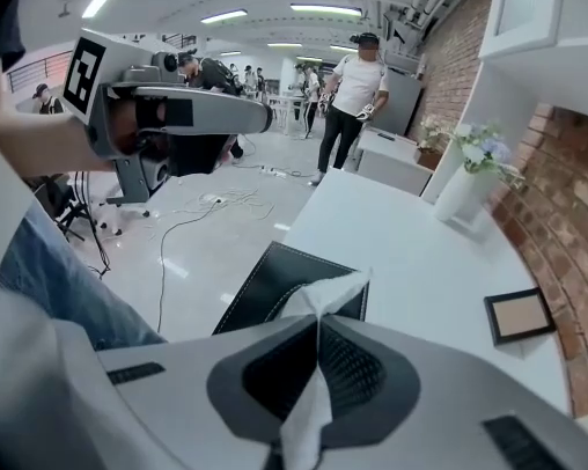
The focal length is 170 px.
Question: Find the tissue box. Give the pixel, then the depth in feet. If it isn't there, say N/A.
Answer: (x=256, y=279), 0.5 ft

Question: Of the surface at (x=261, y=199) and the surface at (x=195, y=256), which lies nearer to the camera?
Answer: the surface at (x=195, y=256)

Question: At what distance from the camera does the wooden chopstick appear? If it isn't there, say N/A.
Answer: N/A

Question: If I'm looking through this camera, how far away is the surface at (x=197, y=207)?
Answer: 5.3 ft

